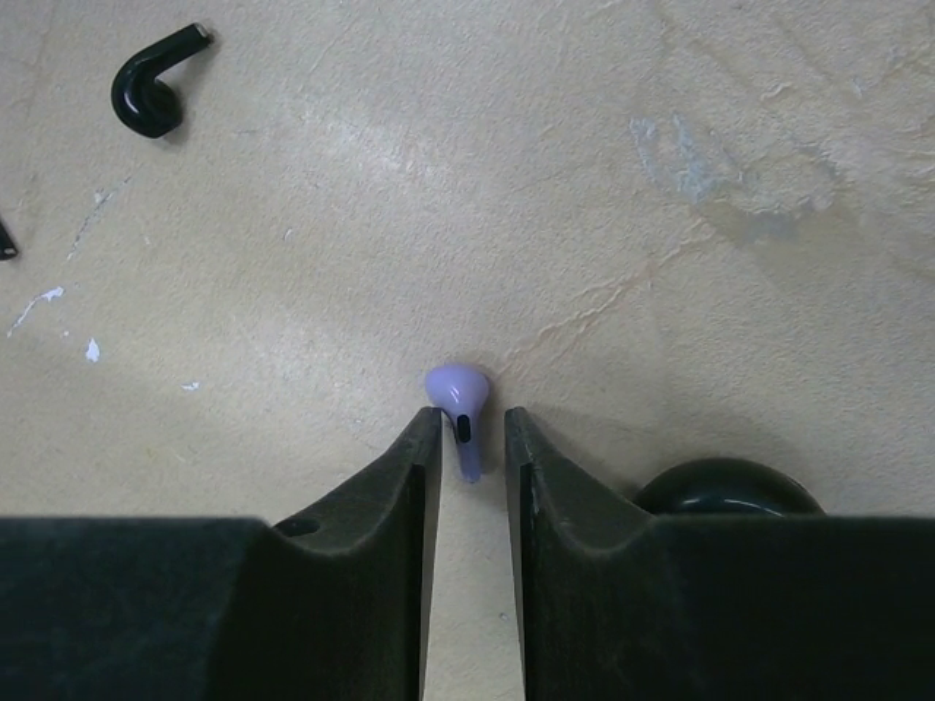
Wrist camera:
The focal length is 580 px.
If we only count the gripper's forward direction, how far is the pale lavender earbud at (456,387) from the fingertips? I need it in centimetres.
About 0.6 cm.
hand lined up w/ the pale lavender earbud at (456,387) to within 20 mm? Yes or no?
Yes.
